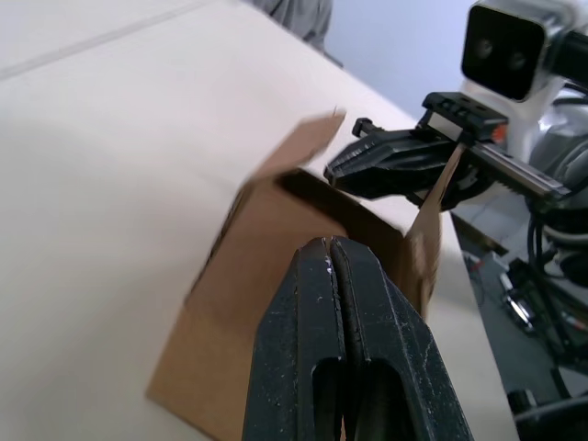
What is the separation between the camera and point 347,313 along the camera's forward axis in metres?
0.06

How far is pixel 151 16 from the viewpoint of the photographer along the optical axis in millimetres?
374

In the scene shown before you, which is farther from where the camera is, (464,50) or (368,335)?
(464,50)

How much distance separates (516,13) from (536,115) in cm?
5.3

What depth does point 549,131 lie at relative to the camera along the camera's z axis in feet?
0.78

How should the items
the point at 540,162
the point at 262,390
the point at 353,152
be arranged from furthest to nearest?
the point at 540,162, the point at 353,152, the point at 262,390

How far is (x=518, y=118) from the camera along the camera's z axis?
0.18 m

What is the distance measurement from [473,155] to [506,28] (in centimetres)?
5.6

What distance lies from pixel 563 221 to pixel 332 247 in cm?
29.5

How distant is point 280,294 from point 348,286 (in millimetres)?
14

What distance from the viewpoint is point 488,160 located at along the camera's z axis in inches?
6.64

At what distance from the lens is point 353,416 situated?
6.0 centimetres

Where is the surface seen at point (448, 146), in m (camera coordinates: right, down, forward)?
(0.074, -0.035, 0.174)

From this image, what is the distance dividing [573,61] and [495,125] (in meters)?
0.04

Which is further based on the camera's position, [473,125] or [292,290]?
[473,125]

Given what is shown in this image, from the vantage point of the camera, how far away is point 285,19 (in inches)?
31.97

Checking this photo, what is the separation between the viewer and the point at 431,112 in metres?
0.18

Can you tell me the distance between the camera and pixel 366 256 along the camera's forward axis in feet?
0.25

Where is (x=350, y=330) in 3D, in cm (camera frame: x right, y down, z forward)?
(0.9, 1.9, 6.2)

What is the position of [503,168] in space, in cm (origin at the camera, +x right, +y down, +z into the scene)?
(9.6, -2.3, 16.7)

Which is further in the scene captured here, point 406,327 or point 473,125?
point 473,125

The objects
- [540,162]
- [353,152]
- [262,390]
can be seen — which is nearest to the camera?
[262,390]
